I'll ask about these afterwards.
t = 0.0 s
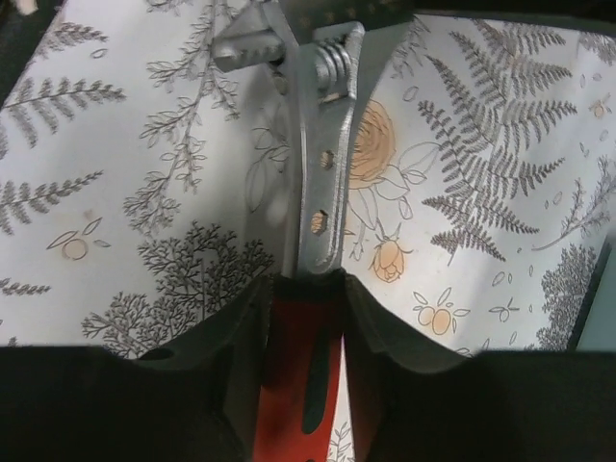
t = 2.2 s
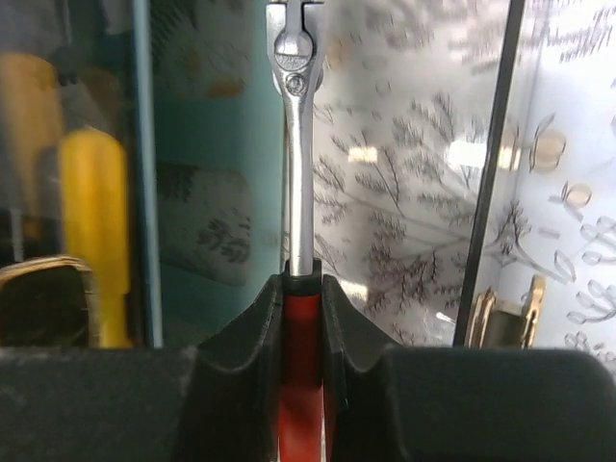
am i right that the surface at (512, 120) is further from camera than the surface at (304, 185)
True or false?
true
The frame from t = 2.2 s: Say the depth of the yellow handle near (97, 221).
approximately 5.0 in
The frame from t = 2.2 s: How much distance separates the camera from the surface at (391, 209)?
approximately 6.8 in
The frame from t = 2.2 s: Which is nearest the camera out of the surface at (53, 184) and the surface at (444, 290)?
the surface at (53, 184)
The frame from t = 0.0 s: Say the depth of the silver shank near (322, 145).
approximately 4.5 in
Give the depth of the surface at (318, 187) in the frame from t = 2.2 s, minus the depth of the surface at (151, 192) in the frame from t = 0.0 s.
2.1 in
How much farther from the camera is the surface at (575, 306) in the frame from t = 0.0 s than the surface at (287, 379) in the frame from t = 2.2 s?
4.6 in
